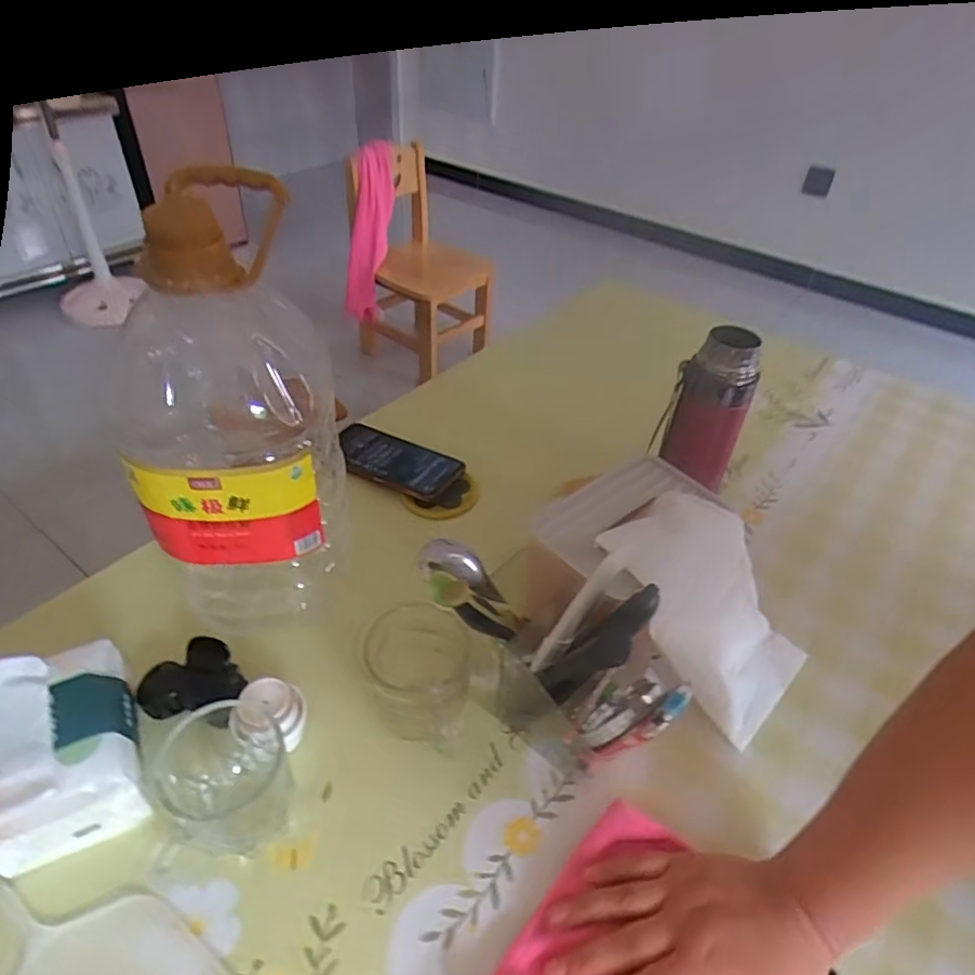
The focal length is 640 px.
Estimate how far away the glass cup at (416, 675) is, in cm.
48.6
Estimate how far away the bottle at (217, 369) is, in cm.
48.0
